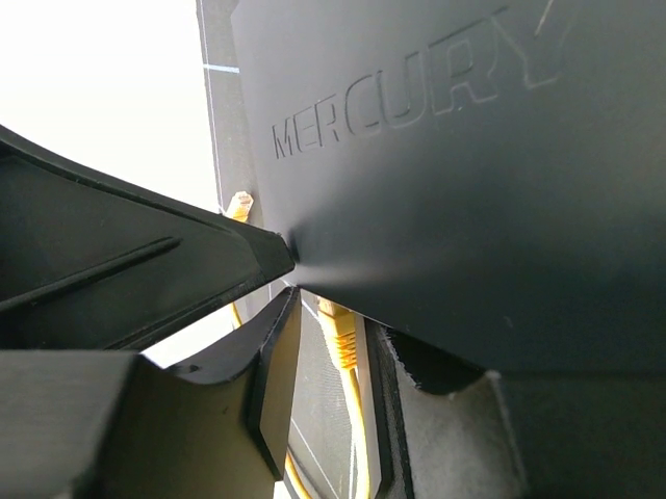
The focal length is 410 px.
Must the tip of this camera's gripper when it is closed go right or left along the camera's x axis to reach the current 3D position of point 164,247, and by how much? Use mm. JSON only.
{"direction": "left", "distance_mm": 46}

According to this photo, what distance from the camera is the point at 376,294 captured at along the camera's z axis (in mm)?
97

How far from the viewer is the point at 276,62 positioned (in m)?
0.120

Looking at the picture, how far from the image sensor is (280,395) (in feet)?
0.311

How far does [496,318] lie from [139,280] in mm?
93

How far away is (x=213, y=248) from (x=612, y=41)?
4.14 inches

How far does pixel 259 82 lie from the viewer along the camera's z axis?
134 millimetres

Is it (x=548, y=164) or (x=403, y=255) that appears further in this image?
(x=403, y=255)

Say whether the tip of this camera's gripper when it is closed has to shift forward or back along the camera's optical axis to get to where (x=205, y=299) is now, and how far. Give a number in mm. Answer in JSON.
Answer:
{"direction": "back", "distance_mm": 30}

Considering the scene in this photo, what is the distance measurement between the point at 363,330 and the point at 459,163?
61 millimetres

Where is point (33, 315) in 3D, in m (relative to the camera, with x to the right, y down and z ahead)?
(-0.076, 0.017, 0.102)

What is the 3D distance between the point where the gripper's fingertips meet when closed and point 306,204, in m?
0.043

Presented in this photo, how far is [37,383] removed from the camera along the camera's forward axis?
0.108 feet

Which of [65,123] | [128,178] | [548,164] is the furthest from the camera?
[128,178]

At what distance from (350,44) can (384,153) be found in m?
0.025

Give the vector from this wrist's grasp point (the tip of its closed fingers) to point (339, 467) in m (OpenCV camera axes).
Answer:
(0.006, 0.098, 0.065)

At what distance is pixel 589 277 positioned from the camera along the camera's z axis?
0.160 feet

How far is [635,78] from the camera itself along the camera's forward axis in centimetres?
4.2

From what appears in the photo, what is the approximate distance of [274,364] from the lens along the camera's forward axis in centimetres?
8.2

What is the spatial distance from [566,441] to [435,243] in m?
0.046

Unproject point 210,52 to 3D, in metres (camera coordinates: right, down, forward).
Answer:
(-0.084, -0.133, 0.274)

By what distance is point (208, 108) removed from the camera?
309 mm

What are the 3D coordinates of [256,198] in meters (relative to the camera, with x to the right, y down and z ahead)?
(-0.047, -0.031, 0.247)

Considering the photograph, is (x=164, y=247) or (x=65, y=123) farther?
(x=65, y=123)

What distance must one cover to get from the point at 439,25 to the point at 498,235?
0.035 metres

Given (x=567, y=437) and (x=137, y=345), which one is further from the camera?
(x=137, y=345)

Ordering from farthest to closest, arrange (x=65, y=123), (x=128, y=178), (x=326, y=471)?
(x=128, y=178)
(x=65, y=123)
(x=326, y=471)
